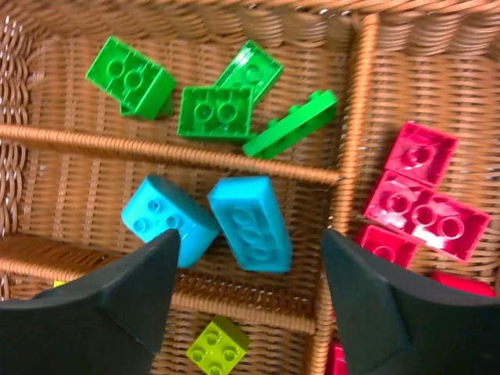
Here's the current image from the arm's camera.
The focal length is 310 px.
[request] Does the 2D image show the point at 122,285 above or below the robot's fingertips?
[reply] below
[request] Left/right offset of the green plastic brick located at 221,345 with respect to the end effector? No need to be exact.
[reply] 0.02 m to the left
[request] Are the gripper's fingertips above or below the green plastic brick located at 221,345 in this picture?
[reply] above
